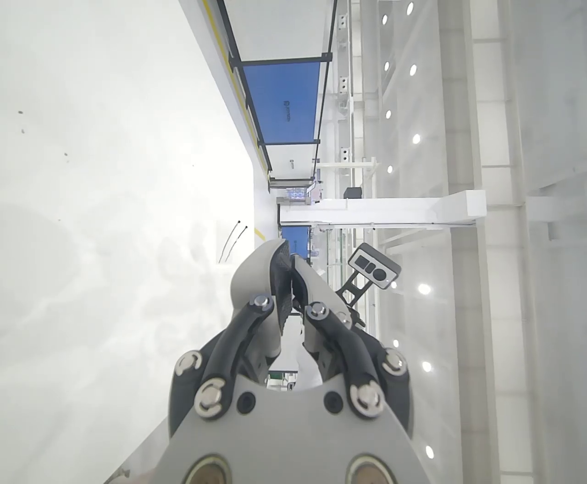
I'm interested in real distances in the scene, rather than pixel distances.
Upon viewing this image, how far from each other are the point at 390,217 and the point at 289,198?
5.442ft

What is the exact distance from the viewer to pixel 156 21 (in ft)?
0.800

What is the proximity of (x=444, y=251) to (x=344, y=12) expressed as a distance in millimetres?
4676

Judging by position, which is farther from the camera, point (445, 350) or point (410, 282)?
point (410, 282)

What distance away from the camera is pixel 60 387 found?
0.153 m

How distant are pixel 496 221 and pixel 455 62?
7.575 ft

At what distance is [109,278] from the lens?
19.4 centimetres

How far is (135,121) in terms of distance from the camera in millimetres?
219

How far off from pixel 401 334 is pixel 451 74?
13.881 feet

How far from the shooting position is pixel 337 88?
158.63 inches

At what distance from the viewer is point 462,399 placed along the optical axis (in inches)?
104.64

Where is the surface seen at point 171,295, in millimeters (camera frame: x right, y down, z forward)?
(-162, 76, 294)

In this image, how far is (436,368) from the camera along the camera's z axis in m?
3.086

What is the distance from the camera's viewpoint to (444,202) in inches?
106.08

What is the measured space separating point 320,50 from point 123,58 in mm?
1770

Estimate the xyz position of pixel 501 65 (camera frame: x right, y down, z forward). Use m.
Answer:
(2.626, -2.147, 2.470)

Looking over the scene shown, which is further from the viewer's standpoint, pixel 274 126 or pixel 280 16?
pixel 274 126

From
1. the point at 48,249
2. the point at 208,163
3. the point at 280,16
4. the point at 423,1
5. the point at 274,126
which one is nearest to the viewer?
the point at 48,249

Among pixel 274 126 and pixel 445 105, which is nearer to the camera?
pixel 274 126

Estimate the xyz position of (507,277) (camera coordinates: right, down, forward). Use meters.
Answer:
(2.532, 0.389, 2.322)

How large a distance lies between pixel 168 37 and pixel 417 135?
4193 millimetres

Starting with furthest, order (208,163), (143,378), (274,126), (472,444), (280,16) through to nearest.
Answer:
(472,444)
(274,126)
(280,16)
(208,163)
(143,378)

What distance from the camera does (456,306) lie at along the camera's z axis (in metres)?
2.796
